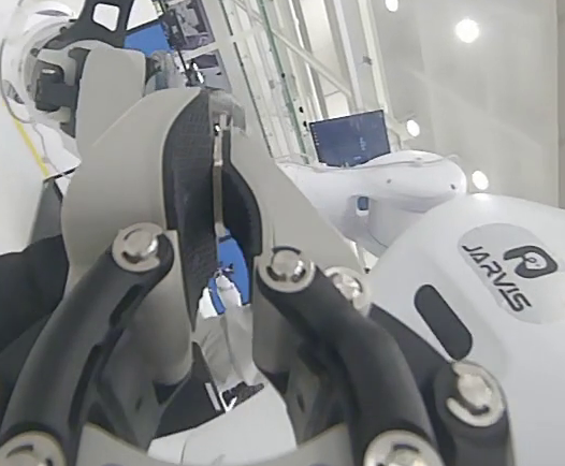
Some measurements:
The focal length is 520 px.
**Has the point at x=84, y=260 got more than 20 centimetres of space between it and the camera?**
no

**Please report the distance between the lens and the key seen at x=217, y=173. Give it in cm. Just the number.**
11.6

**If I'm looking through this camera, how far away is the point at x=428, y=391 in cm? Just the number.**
8.4

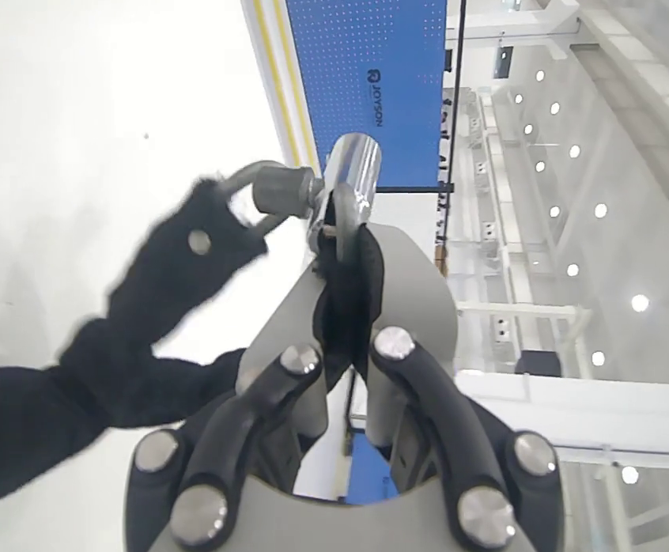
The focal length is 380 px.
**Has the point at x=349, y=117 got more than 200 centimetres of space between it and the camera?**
yes

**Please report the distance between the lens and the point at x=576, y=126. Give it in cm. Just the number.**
518.6

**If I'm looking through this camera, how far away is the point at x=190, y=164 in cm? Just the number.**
32.7

